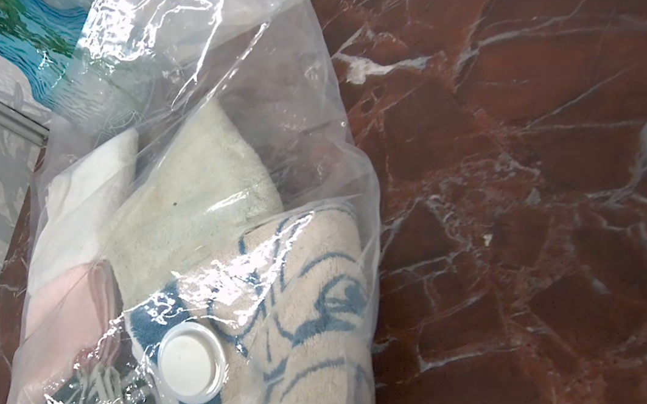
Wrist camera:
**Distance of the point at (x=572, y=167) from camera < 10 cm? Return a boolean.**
False

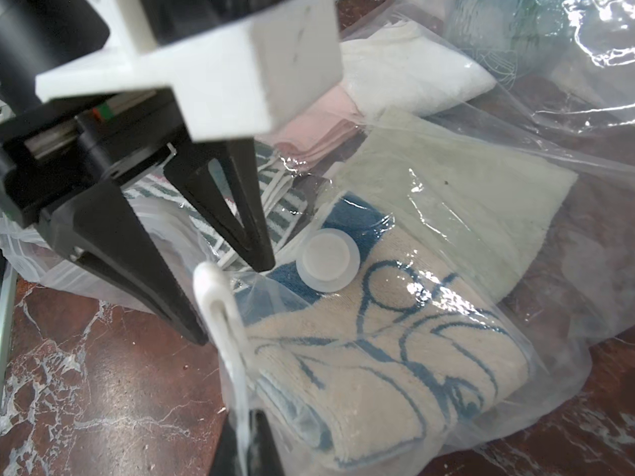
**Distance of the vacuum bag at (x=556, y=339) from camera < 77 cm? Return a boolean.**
True

